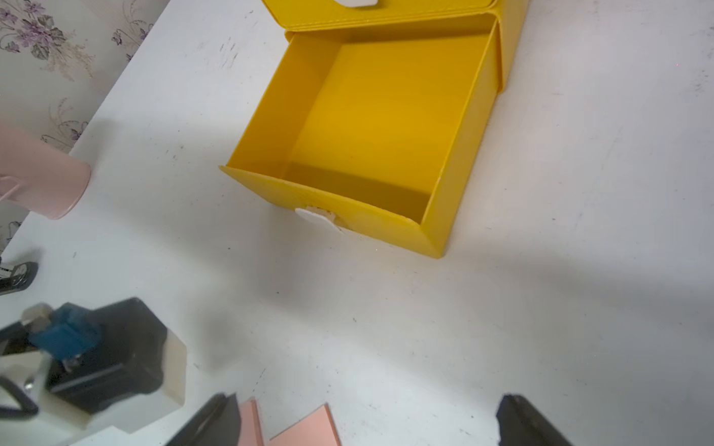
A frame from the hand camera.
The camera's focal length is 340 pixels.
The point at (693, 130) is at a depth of 8.4 inches.
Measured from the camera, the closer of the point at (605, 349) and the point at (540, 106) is the point at (605, 349).
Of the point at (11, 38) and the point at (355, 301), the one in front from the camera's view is the point at (355, 301).
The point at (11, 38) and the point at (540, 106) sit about 30.2 inches from each other.
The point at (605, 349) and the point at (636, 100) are 6.3 inches apart.
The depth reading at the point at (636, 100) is 9.2 inches.
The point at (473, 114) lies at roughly 9.2 inches from the camera.
